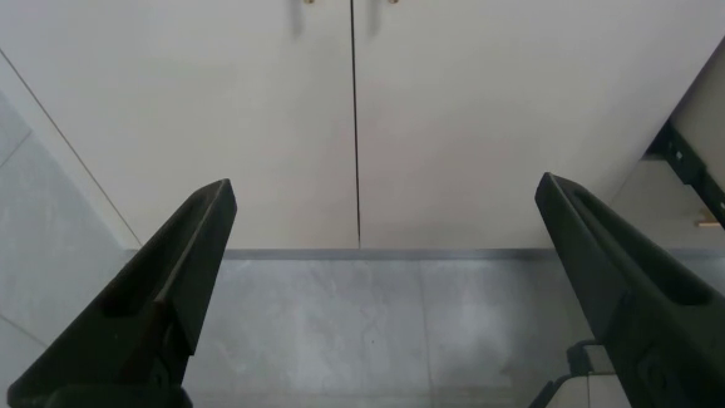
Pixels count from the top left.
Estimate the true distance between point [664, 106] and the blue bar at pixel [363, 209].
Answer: This image doesn't seem to have a blue bar in it.
How far does point [265, 374] lie from the point of view of this shot?
Answer: Maybe 0.750 m.
quick check: point [689, 0] or the tiled floor at pixel [371, 316] closer to cam?
Answer: It's point [689, 0].
Say the depth of the cupboard doors at pixel [460, 103].
Answer: The camera is 0.524 m from the cupboard doors at pixel [460, 103].
Quick check: how far is point [212, 396] from point [93, 196]?
Answer: Somewhere around 0.400 m.
